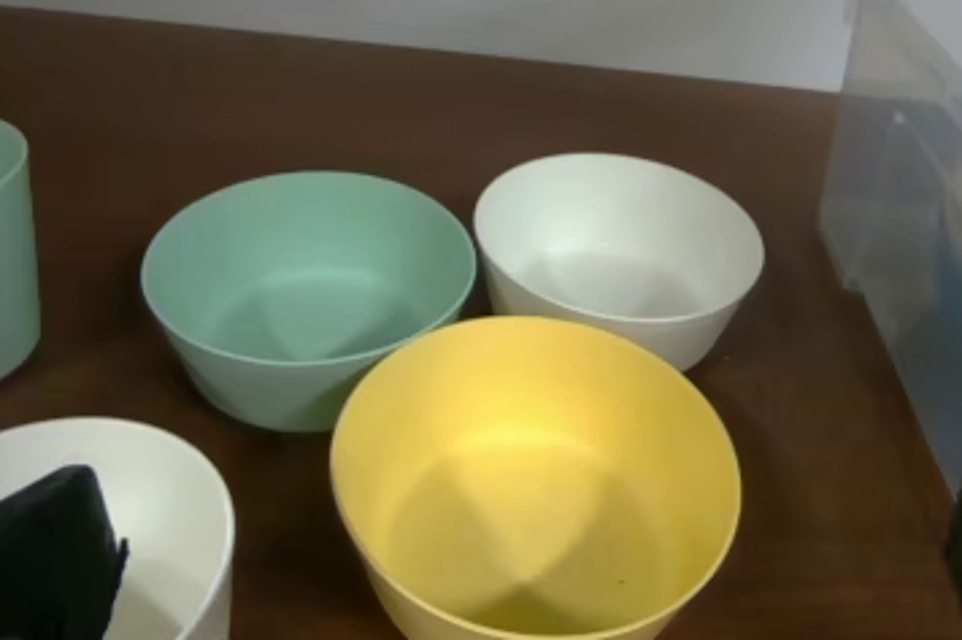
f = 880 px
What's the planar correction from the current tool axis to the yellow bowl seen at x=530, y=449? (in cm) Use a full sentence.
In the tool frame, pointing the fingers straight at the yellow bowl seen at x=530, y=449 calls for a shift of 0.4 centimetres left and 14.2 centimetres down.
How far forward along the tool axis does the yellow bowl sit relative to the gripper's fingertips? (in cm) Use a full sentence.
The gripper's remaining advance to be level with the yellow bowl is 16.7 centimetres.
